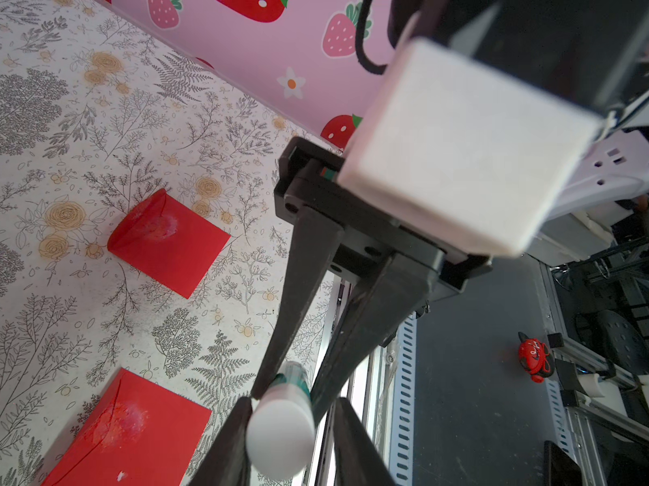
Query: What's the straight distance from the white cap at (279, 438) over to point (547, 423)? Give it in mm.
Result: 663 millimeters
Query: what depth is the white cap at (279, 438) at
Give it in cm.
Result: 8 centimeters
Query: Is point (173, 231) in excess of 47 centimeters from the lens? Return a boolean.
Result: false
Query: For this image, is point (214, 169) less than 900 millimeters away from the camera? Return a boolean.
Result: true
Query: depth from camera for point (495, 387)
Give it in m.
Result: 0.50 meters
